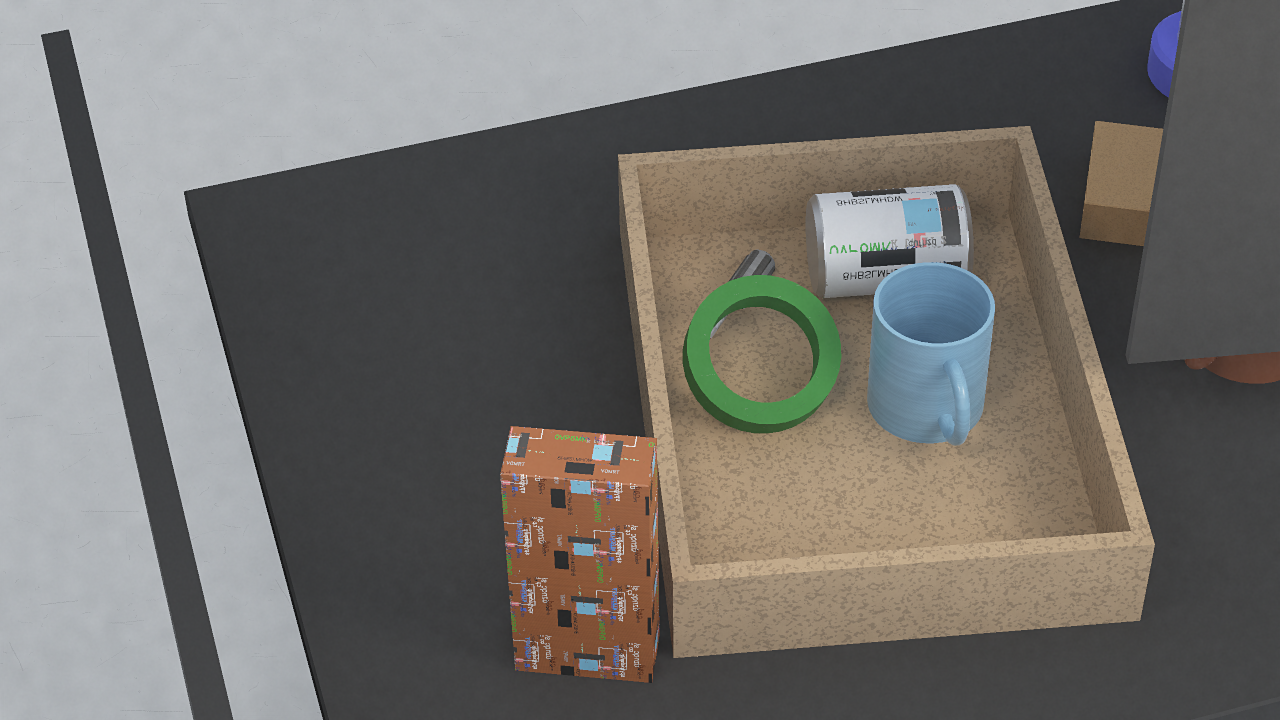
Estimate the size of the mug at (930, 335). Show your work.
Physical size ≈ 12.2 cm
Endpoints: (919, 442), (938, 263)
Apparent size = √((938 - 919)² + (442 - 263)²) = 180 px
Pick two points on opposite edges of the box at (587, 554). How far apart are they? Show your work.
Physical size ≈ 9.2 cm
Endpoints: (506, 554), (657, 554)
Apparent size = 657 - 506 = 151 px
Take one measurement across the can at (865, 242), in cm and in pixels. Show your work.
Physical size ≈ 11.6 cm
Endpoints: (806, 247), (972, 235)
Apparent size = √((972 - 806)² + (247 - 235)²) = 166 px
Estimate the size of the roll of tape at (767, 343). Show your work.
Physical size ≈ 11.0 cm
Endpoints: (722, 422), (800, 286)
Apparent size = √((800 - 722)² + (422 - 286)²) = 157 px
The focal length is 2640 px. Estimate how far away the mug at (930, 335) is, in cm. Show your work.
Distance from the camera = focal length × physical size / apparent size = 2640 × 12.2 / 180 = 178.9 cm
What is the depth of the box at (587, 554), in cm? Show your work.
Distance from the camera = focal length × physical size / apparent size = 2640 × 9.2 / 151 = 160.8 cm
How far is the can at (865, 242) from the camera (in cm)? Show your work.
Distance from the camera = focal length × physical size / apparent size = 2640 × 11.6 / 166 = 184.5 cm
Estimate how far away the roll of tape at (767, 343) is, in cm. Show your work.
Distance from the camera = focal length × physical size / apparent size = 2640 × 11.0 / 157 = 185.0 cm
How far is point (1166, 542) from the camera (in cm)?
173.5
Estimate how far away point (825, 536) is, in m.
1.739
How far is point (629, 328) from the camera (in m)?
1.882
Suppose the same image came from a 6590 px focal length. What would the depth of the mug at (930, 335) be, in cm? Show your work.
Distance from the camera = focal length × physical size / apparent size = 6590 × 12.2 / 180 = 446.7 cm
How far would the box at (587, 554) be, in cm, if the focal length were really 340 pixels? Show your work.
Distance from the camera = focal length × physical size / apparent size = 340 × 9.2 / 151 = 20.7 cm
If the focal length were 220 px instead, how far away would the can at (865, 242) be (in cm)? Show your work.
Distance from the camera = focal length × physical size / apparent size = 220 × 11.6 / 166 = 15.4 cm
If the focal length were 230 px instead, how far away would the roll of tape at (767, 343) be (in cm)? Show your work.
Distance from the camera = focal length × physical size / apparent size = 230 × 11.0 / 157 = 16.1 cm
